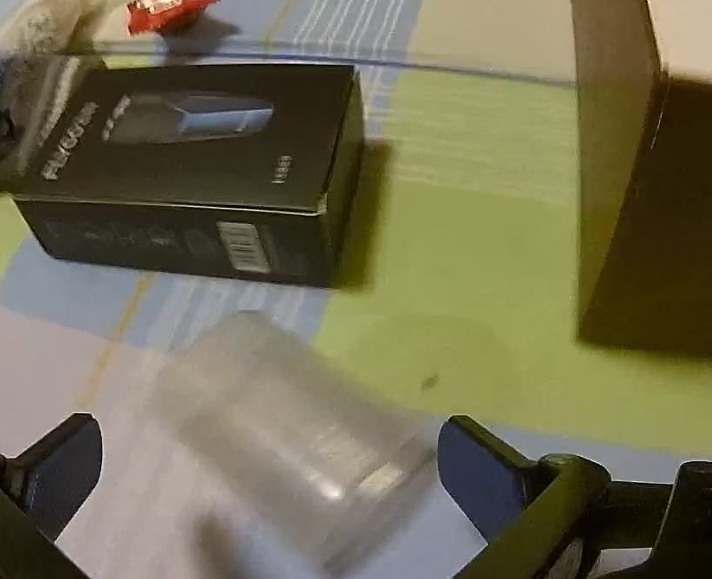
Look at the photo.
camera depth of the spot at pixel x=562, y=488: 8.8 cm
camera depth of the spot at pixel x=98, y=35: 35.8 cm
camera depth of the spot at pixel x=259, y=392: 20.5 cm
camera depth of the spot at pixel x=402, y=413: 21.0 cm
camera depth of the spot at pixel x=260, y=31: 33.7 cm
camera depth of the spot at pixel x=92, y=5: 36.8 cm
